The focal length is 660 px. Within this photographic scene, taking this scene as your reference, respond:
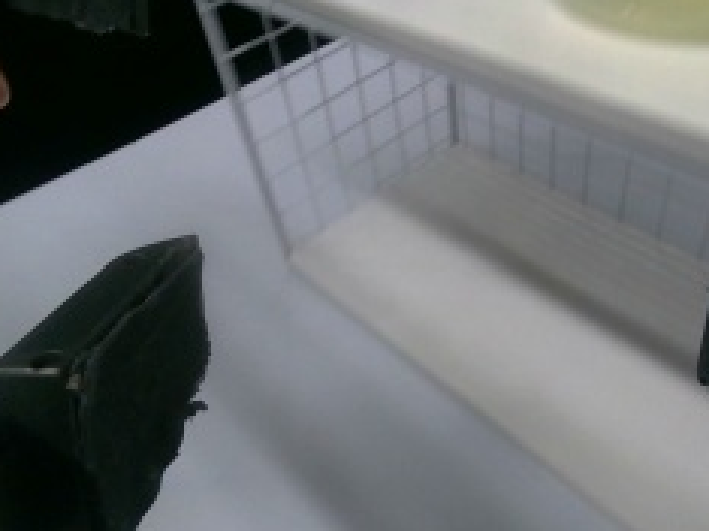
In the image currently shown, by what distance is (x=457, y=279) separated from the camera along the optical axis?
37.2 cm

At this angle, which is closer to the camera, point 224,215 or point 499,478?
point 499,478

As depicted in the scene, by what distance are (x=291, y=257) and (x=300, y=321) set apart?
4.4cm

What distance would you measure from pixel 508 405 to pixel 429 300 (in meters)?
0.078

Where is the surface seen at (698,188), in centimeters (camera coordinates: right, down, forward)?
(22.0, -4.9, 40.7)

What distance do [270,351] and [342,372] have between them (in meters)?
0.046

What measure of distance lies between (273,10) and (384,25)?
2.69 inches

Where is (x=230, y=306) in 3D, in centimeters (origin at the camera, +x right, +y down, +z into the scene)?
(-7.5, 2.5, 40.8)

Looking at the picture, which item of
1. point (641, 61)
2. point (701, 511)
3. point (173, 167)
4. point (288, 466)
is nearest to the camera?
point (641, 61)

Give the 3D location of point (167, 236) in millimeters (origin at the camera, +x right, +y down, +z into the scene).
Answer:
(-130, -20, 465)

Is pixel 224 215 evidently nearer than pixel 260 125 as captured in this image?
Yes

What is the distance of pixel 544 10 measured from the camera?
0.644ft

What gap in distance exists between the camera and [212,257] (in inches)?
17.41

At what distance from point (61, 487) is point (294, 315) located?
0.332 m

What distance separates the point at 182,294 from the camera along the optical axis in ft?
0.264

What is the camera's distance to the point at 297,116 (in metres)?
0.550

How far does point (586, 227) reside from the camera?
0.384 m

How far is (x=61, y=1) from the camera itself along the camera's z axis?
0.533ft

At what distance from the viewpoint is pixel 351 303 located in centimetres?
37.4

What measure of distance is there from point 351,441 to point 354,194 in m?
0.193

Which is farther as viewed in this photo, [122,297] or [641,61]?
[641,61]

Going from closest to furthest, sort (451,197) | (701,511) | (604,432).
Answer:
1. (701,511)
2. (604,432)
3. (451,197)

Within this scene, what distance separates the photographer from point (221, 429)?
34.4 cm
